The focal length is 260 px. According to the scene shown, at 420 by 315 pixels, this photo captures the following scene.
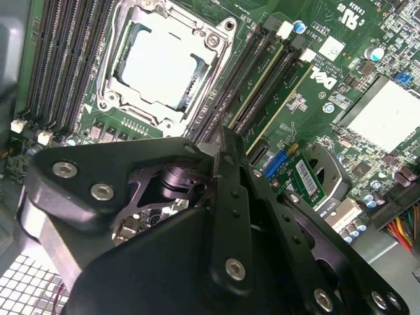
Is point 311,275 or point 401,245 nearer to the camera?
point 311,275

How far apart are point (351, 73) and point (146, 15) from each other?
0.143 m

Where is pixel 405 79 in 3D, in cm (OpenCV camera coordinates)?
(13.0, -5.0, 17.0)

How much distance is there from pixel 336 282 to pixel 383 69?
0.152 metres

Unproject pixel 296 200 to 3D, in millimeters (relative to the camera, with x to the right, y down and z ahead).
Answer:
(42, 22, 124)

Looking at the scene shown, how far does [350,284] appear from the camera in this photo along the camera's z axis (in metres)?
0.089

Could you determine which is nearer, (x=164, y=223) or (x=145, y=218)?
(x=164, y=223)

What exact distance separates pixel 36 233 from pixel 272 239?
0.073 metres

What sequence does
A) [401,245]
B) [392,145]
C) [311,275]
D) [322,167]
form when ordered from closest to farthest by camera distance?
[311,275], [322,167], [392,145], [401,245]

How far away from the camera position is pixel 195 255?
7.1 cm

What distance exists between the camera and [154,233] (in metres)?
0.072

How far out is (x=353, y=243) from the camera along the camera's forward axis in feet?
0.838

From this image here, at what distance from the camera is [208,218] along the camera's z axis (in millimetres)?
85

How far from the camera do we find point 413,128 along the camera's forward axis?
18.5 centimetres

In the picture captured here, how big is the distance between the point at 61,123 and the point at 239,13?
0.517ft

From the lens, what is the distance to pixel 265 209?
10.2 centimetres

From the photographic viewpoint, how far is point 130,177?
8.8 centimetres
